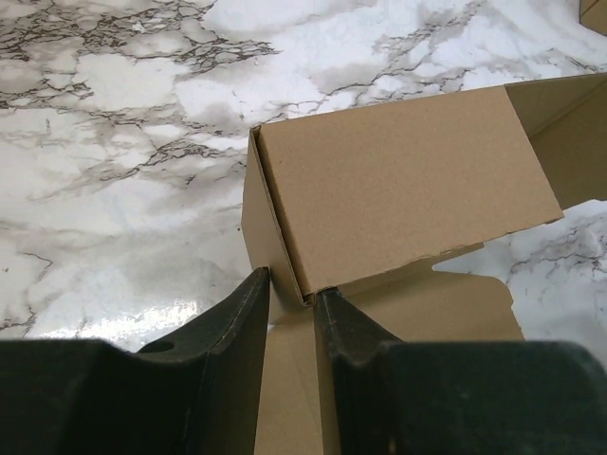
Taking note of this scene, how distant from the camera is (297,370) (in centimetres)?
19.9

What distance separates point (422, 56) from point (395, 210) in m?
0.215

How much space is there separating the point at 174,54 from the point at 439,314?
0.773ft

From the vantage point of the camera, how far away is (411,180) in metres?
0.129

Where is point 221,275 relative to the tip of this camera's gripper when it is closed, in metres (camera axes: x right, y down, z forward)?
(-0.040, 0.005, 0.056)

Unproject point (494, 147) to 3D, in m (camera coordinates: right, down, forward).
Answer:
(0.071, -0.032, 0.139)

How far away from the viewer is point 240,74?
0.807 feet

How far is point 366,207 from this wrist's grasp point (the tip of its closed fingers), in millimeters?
46

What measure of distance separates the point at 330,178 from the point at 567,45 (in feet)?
1.102

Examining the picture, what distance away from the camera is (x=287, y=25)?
266mm

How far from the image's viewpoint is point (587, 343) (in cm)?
24.1

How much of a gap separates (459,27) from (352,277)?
28.5cm

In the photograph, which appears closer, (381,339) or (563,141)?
(381,339)

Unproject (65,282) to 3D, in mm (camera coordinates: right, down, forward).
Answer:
(-123, 26, 188)

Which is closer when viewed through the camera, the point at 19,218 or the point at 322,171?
the point at 322,171

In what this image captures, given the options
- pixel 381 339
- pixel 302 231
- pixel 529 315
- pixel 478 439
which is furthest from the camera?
pixel 529 315

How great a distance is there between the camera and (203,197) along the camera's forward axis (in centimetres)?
21.6

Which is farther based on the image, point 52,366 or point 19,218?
point 19,218

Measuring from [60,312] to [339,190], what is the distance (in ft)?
0.514

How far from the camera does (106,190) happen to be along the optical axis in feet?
0.676

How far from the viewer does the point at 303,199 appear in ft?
0.397

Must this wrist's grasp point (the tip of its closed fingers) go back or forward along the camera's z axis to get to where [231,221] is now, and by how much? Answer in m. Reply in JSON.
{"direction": "forward", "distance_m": 0.067}

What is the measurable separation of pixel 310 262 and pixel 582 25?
39.1 cm

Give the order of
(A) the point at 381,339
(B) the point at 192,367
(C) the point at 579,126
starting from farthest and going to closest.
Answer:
(C) the point at 579,126, (A) the point at 381,339, (B) the point at 192,367

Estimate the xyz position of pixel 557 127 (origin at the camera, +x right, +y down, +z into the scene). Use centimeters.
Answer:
(12.9, -5.4, 18.9)

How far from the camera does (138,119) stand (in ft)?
0.728

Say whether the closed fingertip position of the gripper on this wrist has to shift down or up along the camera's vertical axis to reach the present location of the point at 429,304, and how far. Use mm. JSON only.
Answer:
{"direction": "down", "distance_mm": 25}
